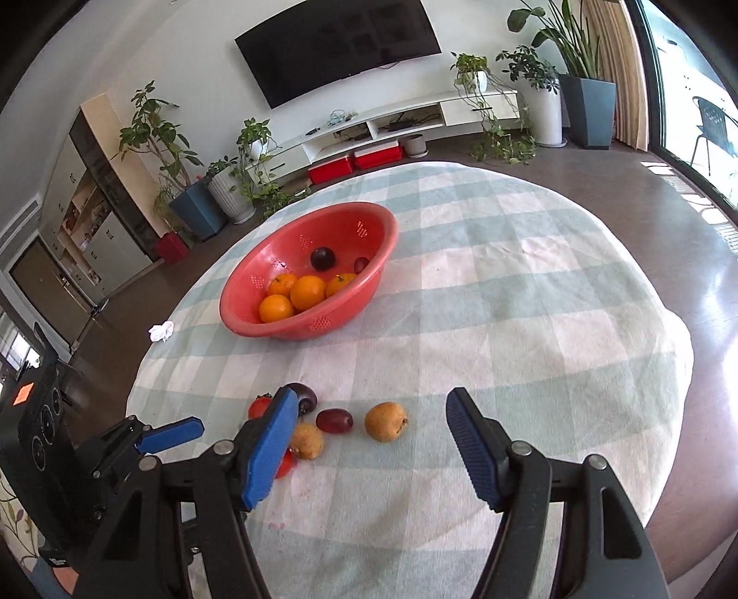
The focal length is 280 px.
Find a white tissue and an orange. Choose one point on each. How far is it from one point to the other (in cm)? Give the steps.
White tissue: at (160, 331), depth ≈ 37.1 cm
Orange: at (308, 290), depth ≈ 26.4 cm
Gap in the image plane ≈ 29.1 cm
Depth gap = 37.1 − 26.4 = 10.7 cm
Straight-line distance = √(gap in the image plane² + depth gap²) = √(29.1² + 10.7²) = 31.0 cm
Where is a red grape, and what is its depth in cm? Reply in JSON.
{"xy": [331, 421], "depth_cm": 18.6}
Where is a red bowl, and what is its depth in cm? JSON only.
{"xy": [354, 229], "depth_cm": 31.3}
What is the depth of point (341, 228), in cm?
32.3
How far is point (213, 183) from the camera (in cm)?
180.0
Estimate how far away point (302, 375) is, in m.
0.24
